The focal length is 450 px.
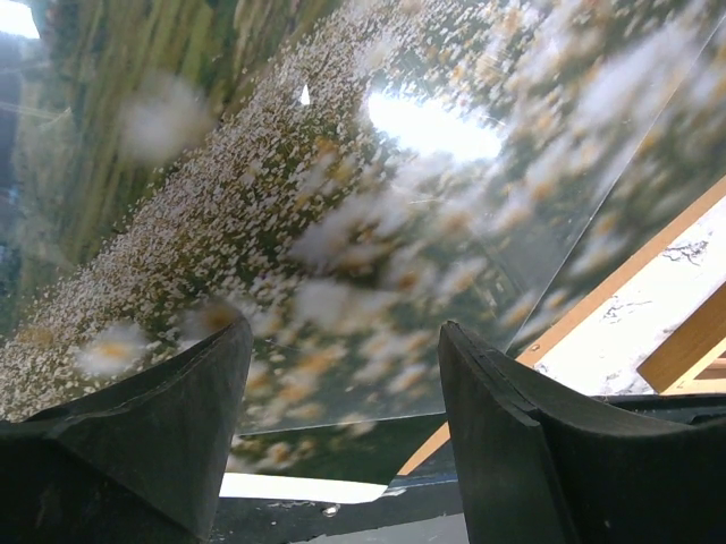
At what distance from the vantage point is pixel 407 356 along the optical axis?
18.9 cm

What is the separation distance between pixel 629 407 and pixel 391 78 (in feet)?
1.053

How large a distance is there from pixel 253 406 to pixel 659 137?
179 millimetres

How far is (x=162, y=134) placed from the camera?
0.102 m

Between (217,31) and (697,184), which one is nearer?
(217,31)

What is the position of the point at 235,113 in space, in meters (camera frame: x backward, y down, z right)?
(-0.104, -0.039, -0.031)

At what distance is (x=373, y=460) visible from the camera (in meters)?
0.246

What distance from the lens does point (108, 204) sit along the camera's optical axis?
110 mm

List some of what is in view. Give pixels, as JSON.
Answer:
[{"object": "clear sheet", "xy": [635, 170]}]

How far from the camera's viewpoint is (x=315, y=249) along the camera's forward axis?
13.8 centimetres

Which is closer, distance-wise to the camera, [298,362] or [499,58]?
[499,58]

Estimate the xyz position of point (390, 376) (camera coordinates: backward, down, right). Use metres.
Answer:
(-0.196, 0.044, 0.011)

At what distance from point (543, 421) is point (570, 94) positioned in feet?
0.330

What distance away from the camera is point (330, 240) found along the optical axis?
0.137 meters

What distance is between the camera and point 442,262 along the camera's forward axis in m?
0.158

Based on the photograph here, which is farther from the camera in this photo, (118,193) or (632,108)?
(632,108)

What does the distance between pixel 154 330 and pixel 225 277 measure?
1.19 inches

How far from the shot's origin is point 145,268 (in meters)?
0.124
